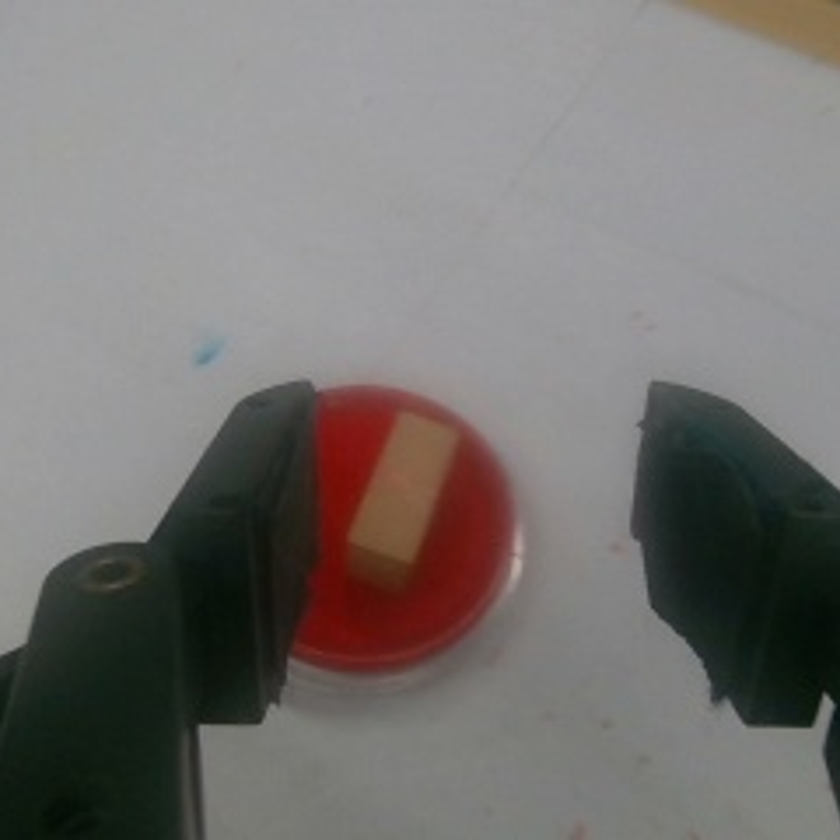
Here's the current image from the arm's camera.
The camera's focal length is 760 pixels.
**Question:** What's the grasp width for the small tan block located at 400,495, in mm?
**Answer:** About 17 mm, judging by the image.

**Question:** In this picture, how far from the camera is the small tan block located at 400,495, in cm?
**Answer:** 17.5 cm.

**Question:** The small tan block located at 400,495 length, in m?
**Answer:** Around 0.040 m, longest side.

